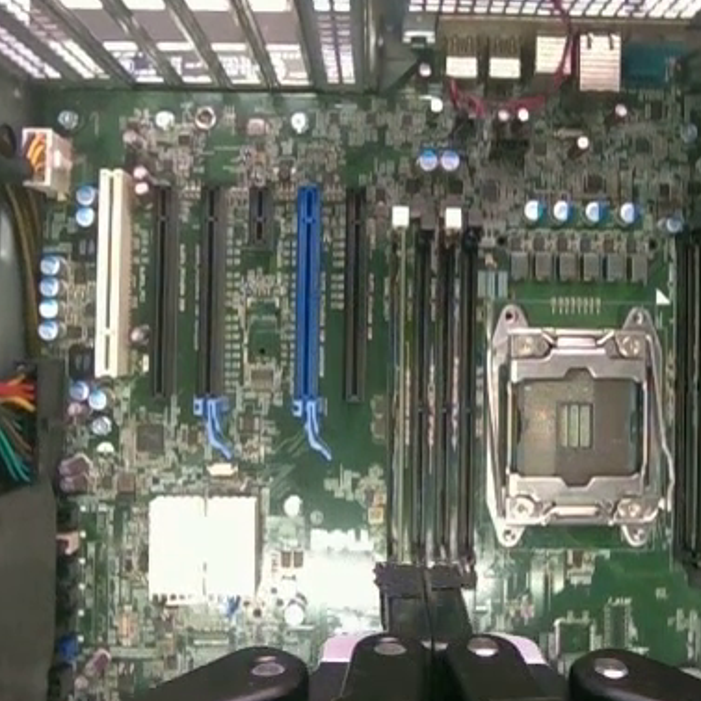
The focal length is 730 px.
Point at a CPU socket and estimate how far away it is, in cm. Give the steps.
Pixel: (579, 456)
Edge pixels: (579, 330), (579, 523)
Apparent span = 523 − 330 = 193 px
Physical span ≈ 8.4 cm
Distance = focal length × physical span / apparent span = 730 × 8.4 / 193 = 31.8 cm
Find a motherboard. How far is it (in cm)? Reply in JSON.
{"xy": [363, 331], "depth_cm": 32.2}
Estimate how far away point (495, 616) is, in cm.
32.1
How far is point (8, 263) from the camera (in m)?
0.31
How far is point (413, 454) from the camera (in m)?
0.32
